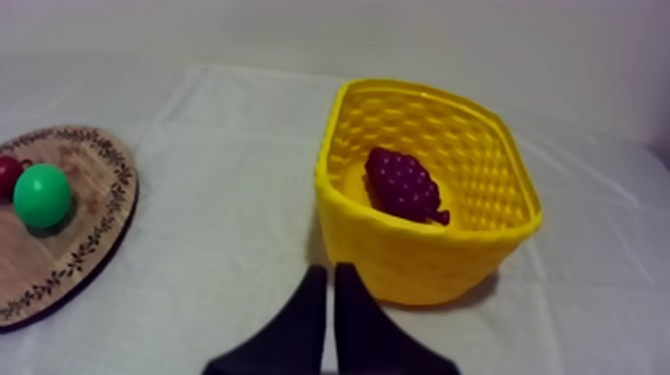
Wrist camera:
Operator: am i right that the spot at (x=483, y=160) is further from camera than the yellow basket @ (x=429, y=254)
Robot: yes
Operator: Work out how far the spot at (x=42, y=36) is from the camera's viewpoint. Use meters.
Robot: 0.568 meters
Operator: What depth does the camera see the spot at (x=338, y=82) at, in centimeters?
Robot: 60.0 centimeters
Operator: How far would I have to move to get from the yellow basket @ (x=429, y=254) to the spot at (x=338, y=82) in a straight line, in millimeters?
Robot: 412 millimeters
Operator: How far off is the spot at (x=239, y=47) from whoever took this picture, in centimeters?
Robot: 60.0 centimeters
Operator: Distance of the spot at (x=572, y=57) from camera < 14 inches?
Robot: no
